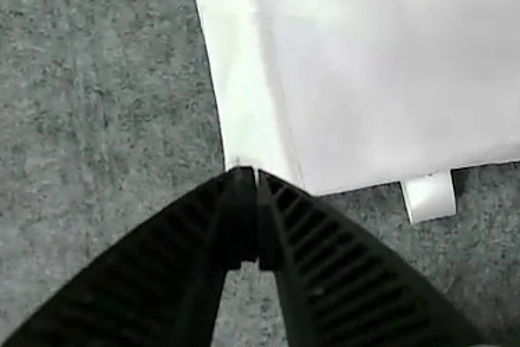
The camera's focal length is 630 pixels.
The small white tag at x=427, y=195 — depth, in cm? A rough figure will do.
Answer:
19 cm
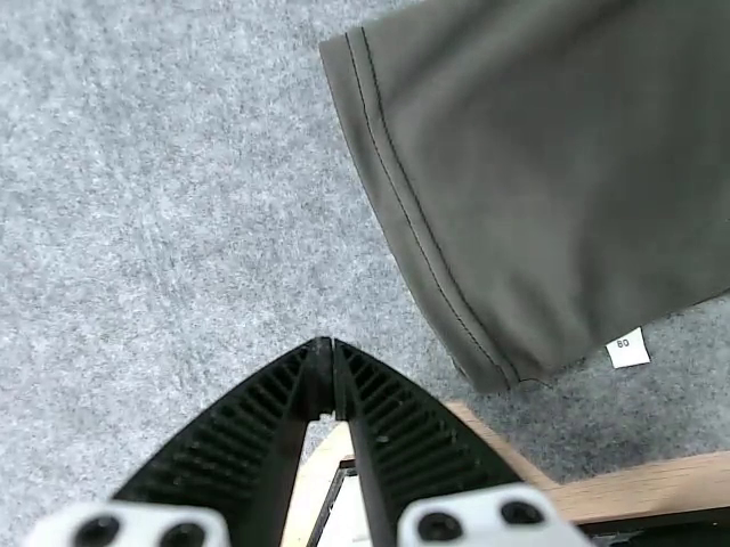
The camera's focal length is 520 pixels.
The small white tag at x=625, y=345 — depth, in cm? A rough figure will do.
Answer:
23 cm
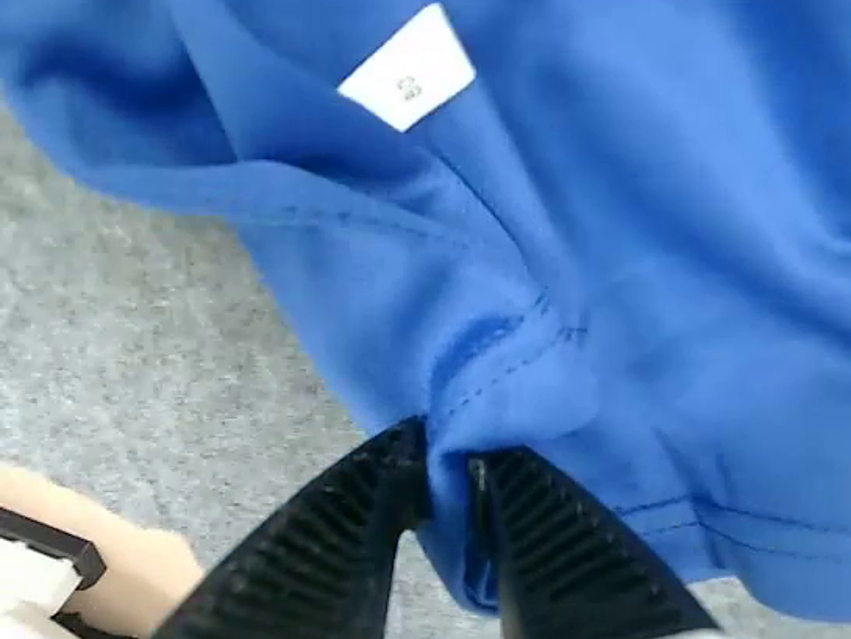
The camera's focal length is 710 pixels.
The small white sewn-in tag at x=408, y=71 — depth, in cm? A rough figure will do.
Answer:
13 cm
